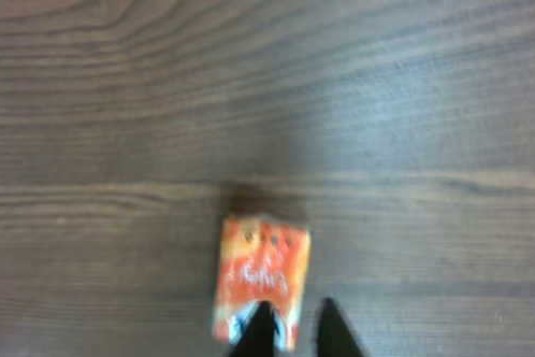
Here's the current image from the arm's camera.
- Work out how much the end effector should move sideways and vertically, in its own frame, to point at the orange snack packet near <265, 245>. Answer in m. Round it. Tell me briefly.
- You'd move 0.01 meters to the left and 0.04 meters down.
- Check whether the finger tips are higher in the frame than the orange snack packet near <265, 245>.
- No.
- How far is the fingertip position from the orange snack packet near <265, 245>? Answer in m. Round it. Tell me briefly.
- Approximately 0.10 meters.
